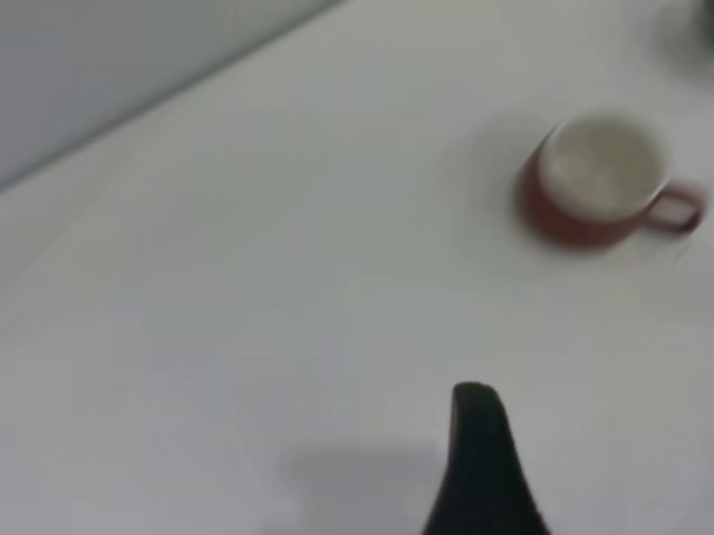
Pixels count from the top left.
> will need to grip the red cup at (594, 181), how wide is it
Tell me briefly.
Width-wise, the red cup at (594, 181) comes in at 10.4 centimetres.
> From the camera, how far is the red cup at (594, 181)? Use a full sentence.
Looking through the camera, the red cup at (594, 181) is about 49.5 centimetres away.
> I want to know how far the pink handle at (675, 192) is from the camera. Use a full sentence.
The range from the camera to the pink handle at (675, 192) is 52.1 centimetres.
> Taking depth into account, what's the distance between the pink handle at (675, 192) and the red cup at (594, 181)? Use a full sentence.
The estimated distance from the red cup at (594, 181) to the pink handle at (675, 192) is 7.4 centimetres.
